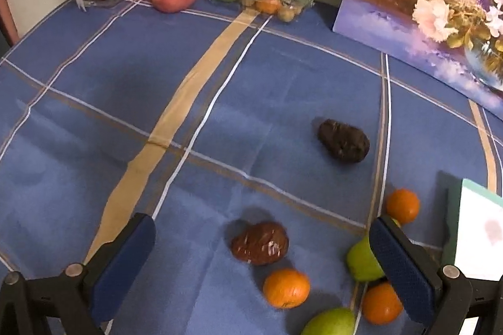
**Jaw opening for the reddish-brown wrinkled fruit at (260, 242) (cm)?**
4.5 cm wide.

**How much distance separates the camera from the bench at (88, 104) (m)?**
0.250 m from the camera.

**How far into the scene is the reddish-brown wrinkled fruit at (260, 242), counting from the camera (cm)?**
Around 18.1 cm.

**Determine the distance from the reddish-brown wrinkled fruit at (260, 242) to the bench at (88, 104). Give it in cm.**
That's roughly 24.3 cm.

